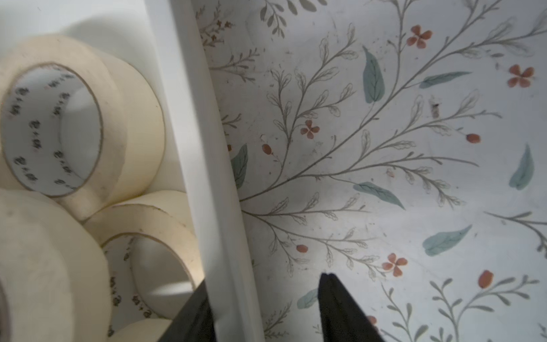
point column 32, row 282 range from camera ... 3.8 in
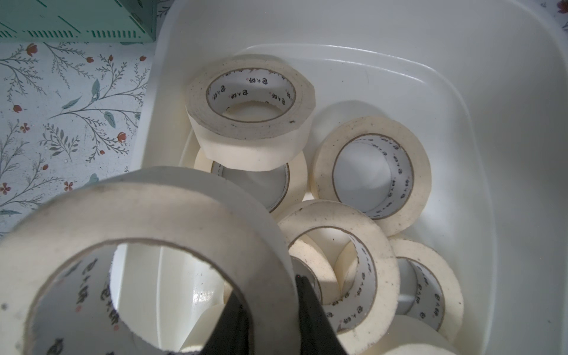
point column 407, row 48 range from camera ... 9.3 in
